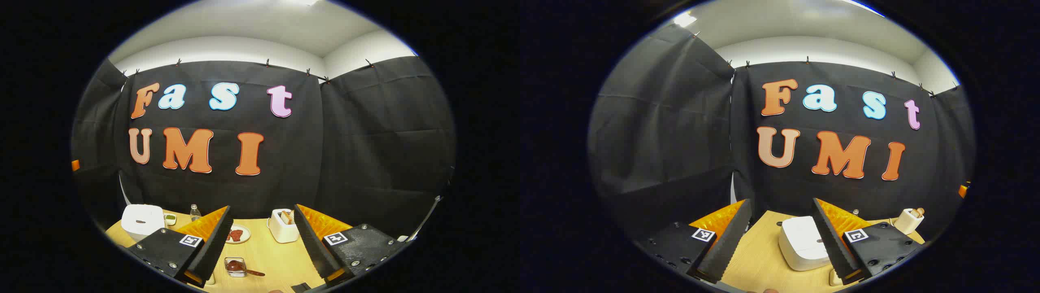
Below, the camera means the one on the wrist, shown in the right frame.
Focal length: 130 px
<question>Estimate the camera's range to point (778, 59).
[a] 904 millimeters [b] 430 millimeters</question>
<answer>[a] 904 millimeters</answer>
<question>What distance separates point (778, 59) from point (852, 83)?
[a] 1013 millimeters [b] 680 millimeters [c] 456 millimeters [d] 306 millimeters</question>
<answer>[b] 680 millimeters</answer>
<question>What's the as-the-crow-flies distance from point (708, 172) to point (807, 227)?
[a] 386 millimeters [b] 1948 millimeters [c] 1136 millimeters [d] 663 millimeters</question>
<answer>[d] 663 millimeters</answer>
